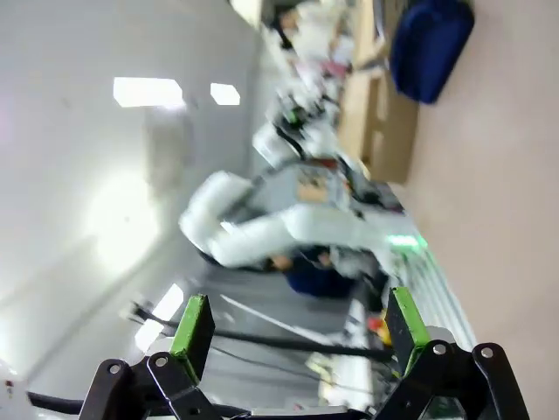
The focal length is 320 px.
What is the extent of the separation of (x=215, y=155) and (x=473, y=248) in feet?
14.586

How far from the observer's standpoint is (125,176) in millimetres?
2519

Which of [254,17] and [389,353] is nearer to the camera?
[389,353]

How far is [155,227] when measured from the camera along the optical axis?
3153mm

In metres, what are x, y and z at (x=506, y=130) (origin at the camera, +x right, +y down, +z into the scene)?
(0.235, -0.089, 0.264)

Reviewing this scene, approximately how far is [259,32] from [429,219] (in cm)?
612.2

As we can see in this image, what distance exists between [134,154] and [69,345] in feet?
5.624

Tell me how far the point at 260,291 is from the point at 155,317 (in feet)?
12.371

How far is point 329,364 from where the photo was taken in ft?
3.917

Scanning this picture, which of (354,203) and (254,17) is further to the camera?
(254,17)

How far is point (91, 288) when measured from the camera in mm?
2199

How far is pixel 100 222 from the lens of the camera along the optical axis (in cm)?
226.1

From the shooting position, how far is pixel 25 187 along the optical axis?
1.470 meters

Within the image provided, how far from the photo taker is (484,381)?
0.240 feet

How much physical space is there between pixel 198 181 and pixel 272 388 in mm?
2694

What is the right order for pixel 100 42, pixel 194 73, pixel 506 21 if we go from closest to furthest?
pixel 506 21 < pixel 100 42 < pixel 194 73

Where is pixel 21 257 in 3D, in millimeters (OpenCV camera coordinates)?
(-1583, 252, 1477)

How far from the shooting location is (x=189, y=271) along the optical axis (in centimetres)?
411.6

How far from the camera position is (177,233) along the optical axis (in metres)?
3.672

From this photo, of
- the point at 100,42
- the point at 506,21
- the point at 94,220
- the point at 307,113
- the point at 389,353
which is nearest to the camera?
the point at 506,21

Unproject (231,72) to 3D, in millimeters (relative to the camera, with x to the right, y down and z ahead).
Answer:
(-754, -2209, 4516)

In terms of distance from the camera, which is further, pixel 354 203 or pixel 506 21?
pixel 354 203

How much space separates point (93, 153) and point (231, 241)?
176.2 cm
